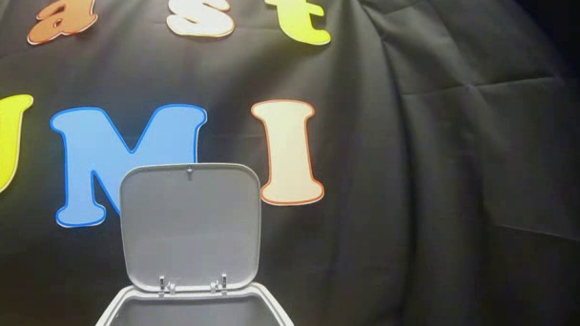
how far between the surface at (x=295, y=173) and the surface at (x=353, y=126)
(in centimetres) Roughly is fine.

About 23 centimetres, straight-line.

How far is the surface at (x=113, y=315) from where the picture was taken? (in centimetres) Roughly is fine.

24 centimetres, roughly.

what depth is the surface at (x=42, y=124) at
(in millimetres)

Around 527 millimetres.

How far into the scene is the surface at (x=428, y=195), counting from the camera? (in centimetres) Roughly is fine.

Around 76 centimetres.

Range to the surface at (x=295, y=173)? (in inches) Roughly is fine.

It's 29 inches away.

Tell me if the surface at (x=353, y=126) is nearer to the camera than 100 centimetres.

Yes.

